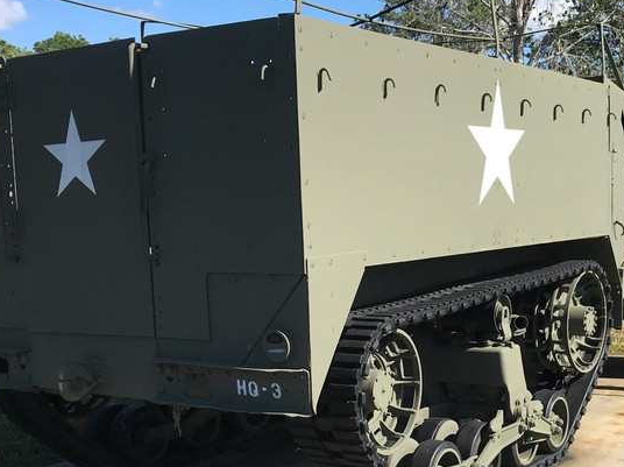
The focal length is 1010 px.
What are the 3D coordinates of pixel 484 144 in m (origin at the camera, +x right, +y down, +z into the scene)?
(0.87, -0.45, 5.08)

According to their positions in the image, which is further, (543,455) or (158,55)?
(543,455)

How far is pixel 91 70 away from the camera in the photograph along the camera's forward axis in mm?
4520

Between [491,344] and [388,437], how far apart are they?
1.04m

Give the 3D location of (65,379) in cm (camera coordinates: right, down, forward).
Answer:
(-111, 67, 466)

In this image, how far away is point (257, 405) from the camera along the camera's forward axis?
13.4 ft

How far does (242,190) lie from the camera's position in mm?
4121

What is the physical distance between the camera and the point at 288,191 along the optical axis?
398 cm

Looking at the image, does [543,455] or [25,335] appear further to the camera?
[543,455]

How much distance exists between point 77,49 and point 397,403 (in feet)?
7.08

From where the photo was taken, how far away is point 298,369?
4003 millimetres

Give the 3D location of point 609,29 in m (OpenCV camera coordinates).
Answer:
(5.87, -4.02, 19.82)

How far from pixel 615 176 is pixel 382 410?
3.15 metres

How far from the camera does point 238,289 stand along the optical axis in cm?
417

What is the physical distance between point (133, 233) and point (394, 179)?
1.15m

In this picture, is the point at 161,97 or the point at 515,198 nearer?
the point at 161,97

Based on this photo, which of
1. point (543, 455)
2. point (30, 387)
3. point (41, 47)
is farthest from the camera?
point (41, 47)

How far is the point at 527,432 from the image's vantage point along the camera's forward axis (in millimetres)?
5594

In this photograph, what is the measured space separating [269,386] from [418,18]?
1493 centimetres

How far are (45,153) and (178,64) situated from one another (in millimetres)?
862

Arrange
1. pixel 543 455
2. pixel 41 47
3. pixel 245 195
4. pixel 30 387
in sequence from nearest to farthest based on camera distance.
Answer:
pixel 245 195 → pixel 30 387 → pixel 543 455 → pixel 41 47

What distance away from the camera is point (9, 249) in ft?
15.9

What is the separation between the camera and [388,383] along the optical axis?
4.57 m
